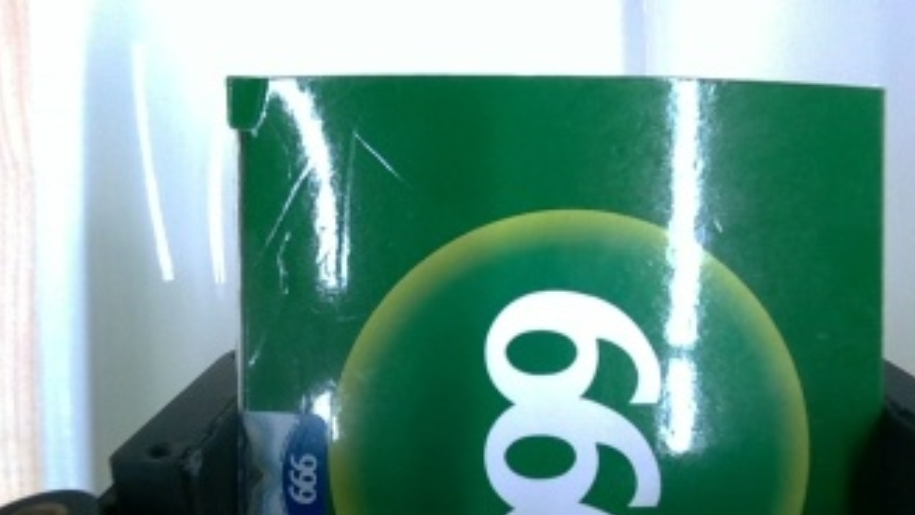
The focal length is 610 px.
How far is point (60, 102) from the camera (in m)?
0.210
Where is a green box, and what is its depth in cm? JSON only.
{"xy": [561, 258], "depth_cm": 7.2}
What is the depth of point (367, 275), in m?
0.072
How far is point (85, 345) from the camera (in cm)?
21.2
